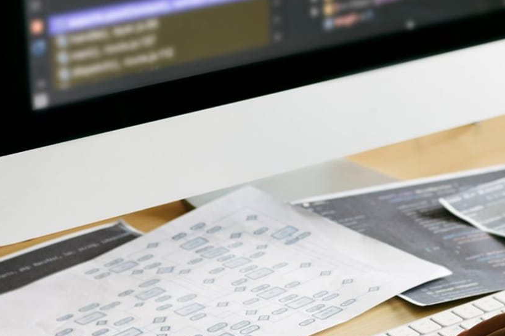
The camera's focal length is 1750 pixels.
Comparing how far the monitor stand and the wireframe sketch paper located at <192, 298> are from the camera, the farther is the monitor stand.
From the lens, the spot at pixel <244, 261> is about 110.7 centimetres away.
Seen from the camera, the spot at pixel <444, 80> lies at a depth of 112.2 centimetres.
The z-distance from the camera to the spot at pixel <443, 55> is 111.2 centimetres.
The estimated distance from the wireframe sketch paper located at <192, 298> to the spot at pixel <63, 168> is 12.9 centimetres.
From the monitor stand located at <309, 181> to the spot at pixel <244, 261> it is 14.1 centimetres.
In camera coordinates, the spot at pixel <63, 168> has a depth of 98.7 centimetres.
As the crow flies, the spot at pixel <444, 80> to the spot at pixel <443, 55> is 1.8 centimetres.
